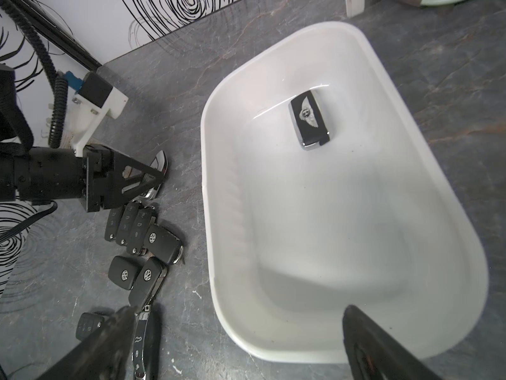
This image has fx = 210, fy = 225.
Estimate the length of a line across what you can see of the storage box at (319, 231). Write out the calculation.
Actual span ≈ 16.9 cm
Opposite edges: (211, 291), (439, 165)
Span in pixels = √((439 - 211)² + (291 - 165)²) = 260 px
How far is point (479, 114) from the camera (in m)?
0.171
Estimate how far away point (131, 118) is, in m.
0.457
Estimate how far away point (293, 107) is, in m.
0.238
